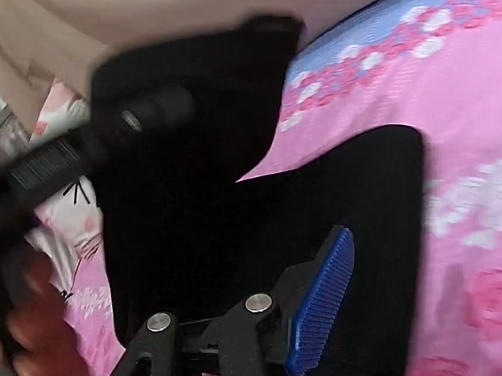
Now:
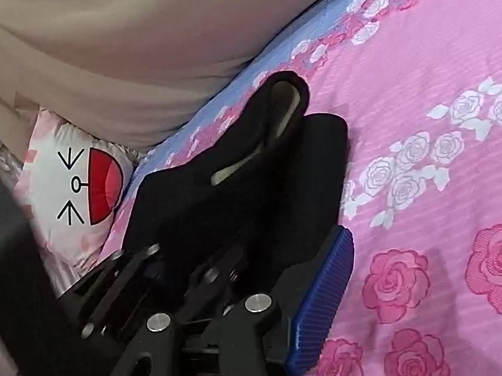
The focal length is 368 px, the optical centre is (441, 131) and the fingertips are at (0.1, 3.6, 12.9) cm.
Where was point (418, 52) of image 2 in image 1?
[495, 74]
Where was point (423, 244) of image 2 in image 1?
out of view
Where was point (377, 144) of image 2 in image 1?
[464, 163]
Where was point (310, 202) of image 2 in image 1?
[379, 211]
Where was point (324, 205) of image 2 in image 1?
[400, 217]
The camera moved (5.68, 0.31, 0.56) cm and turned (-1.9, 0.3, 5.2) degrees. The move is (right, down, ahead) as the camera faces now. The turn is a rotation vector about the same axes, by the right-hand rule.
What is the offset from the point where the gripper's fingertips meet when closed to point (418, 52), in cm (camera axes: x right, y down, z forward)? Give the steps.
In image 1: (495, 74)
Lens distortion: small
With the camera's turn undone = (495, 74) rotated by (1.9, -0.3, -5.2) degrees = (487, 57)
Parallax in x = 487 - 418 = 69 px
Pixels from centre = 487 - 441 = 46 px
Depth = (focal length × move right - pixels from centre × move ahead) / parallax = (368 × 5.68 - 46 × 0.56) / 69 = (2090.24 - 25.76) / 69 = 2064.48 / 69 = 29.9 cm
Right of the camera ≈ -1.9 cm
Down from the camera ≈ -6.6 cm
Offset = (right, down, depth) - fingertips = (-1.9, -6.6, 29.9) - (0.1, 3.6, 12.9) = (-2.0, -10.2, 17.0) cm
Between the fingers? no
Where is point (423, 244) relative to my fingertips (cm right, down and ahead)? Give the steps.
In image 1: out of view, so can't triangulate
Estimated depth ≈ 16.6 cm
Right of the camera = (x - centre x) × depth / focal length = (423 - 441) × 16.6 / 368 = -0.8 cm
Down from the camera = (y - centre y) × depth / focal length = (244 - 131) × 16.6 / 368 = 5.1 cm
Offset = (right, down, depth) - fingertips = (-0.8, 5.1, 16.6) - (0.1, 3.6, 12.9) = (-0.9, 1.5, 3.7) cm
Between the fingers? no
